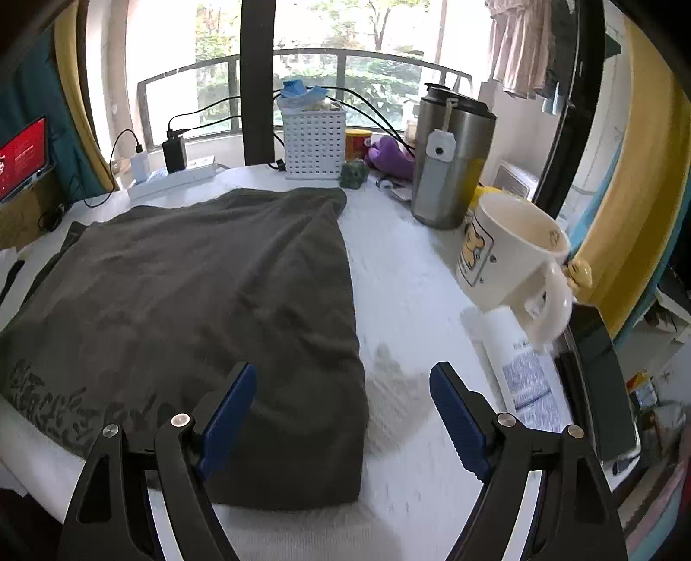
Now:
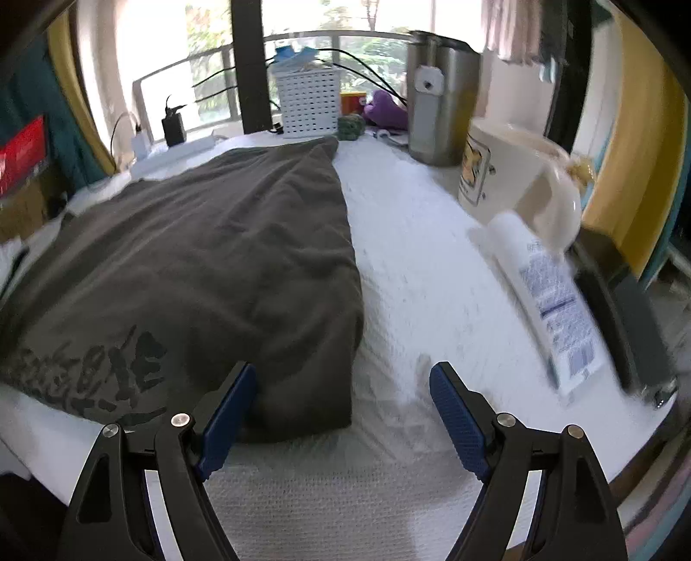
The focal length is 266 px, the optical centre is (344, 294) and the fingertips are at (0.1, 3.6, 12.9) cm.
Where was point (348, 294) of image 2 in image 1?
[354, 394]
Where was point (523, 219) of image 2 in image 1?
[514, 312]
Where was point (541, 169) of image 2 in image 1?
[538, 265]
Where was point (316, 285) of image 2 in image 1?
[325, 381]
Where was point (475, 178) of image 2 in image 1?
[475, 262]
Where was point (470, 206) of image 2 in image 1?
[466, 285]
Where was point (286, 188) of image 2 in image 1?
[296, 257]
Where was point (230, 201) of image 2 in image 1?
[240, 261]
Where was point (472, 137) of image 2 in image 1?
[478, 220]
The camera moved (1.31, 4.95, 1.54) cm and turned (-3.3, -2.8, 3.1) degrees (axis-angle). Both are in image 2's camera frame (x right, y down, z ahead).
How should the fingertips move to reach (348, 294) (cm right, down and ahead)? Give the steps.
In image 1: (354, 394)
Lens distortion: small
Without the rotation = (354, 394) rotated by (3.3, 2.8, -3.1) degrees = (372, 376)
Disparity in y = 376 - 294 = 82 px
Pixels from centre = 376 - 294 = 82 px
Depth = (focal length * move down - pixels from centre * move ahead) / disparity = (266 * 4.95 - 82 * 1.54) / 82 = (1316.7 - 126.28) / 82 = 1190.42 / 82 = 14.5 cm
Right of the camera = (x - centre x) * depth / focal length = (348 - 344) * 14.5 / 266 = 0.2 cm
Down from the camera = (y - centre y) * depth / focal length = (294 - 294) * 14.5 / 266 = 0.0 cm
Offset = (right, down, depth) - fingertips = (0.2, 0.0, 14.5) - (0.1, 3.6, 12.9) = (0.1, -3.6, 1.6) cm
Between the fingers? no
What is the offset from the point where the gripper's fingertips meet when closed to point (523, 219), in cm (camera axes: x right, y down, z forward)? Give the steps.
In image 1: (514, 312)
Lens distortion: too large to triangulate
Depth: about 17.1 cm
Right of the camera: about 14.3 cm
Down from the camera: about -6.0 cm
Offset = (right, down, depth) - fingertips = (14.3, -6.0, 17.1) - (0.1, 3.6, 12.9) = (14.2, -9.6, 4.2) cm
Between the fingers? no
